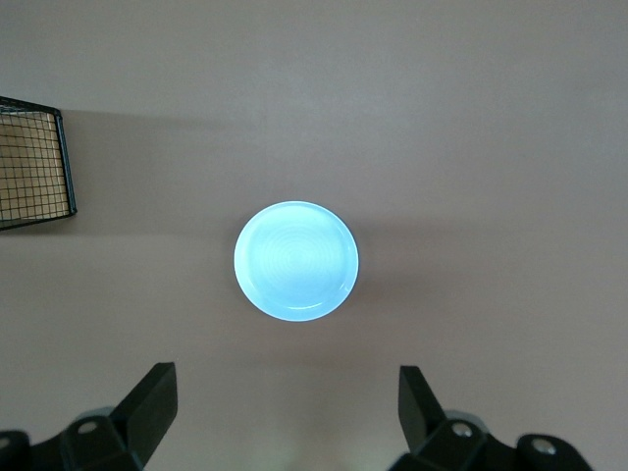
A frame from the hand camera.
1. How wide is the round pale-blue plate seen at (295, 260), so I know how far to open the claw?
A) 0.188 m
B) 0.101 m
A) 0.188 m
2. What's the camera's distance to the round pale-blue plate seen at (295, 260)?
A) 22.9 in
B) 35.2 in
A) 22.9 in
